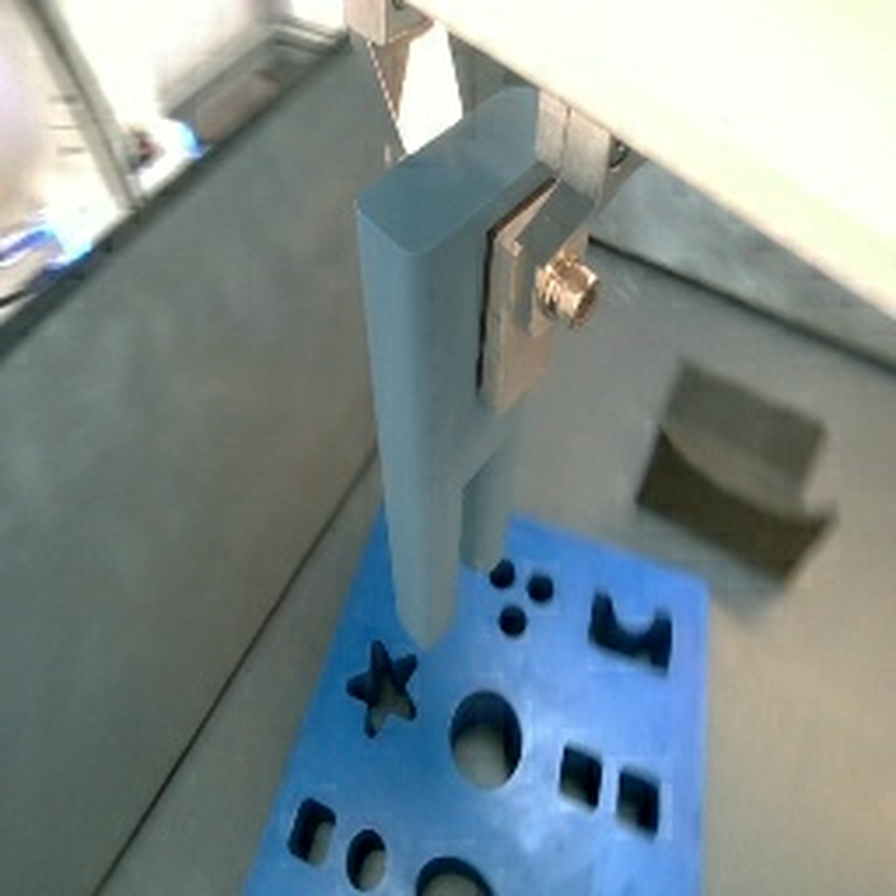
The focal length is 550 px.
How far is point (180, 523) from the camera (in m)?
0.376
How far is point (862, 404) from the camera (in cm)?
49.5
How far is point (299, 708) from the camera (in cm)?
38.4
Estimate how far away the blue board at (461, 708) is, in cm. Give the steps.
Real span ≈ 23.7 cm
Endpoints: (313, 708), (705, 708)
Span in pixels = 705 − 313 = 392 px
Distance = focal length × real span / span in pixels = 550 × 23.7 / 392 = 33.3 cm
